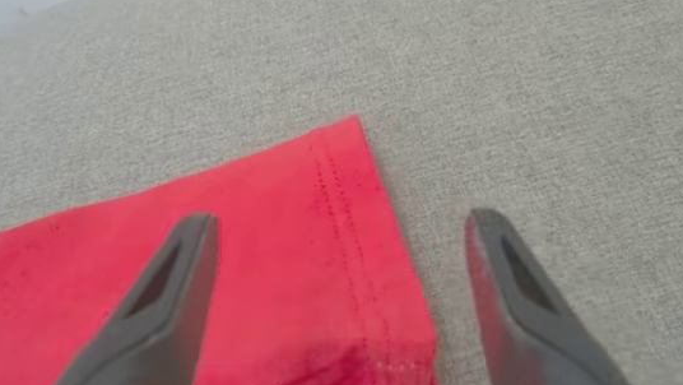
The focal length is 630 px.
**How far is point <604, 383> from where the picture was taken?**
approximately 7.0 cm

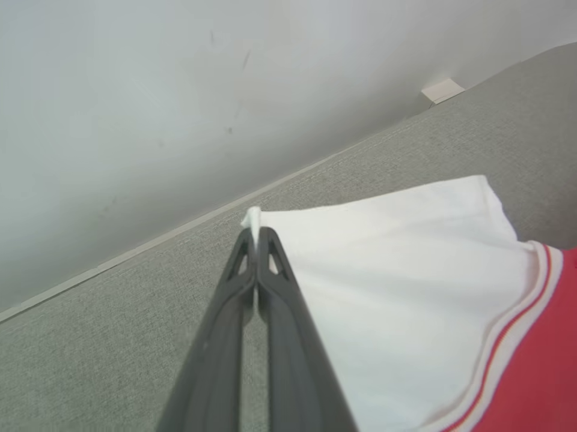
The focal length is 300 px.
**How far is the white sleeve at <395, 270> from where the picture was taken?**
approximately 19.8 cm

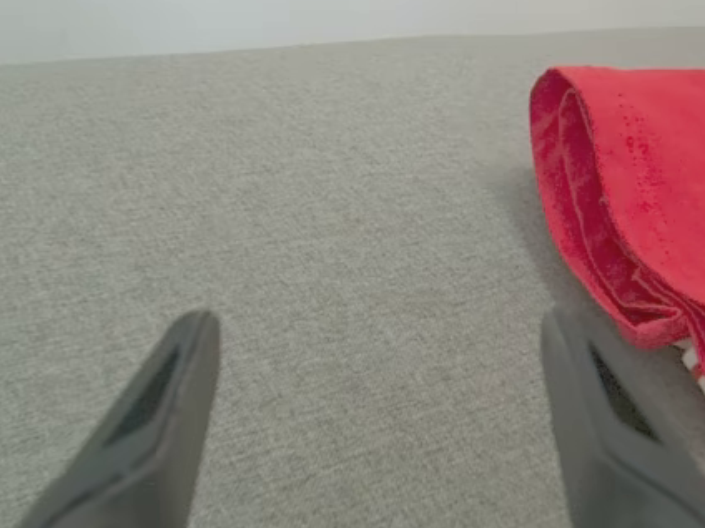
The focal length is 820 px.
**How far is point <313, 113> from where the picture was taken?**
approximately 34.1 cm

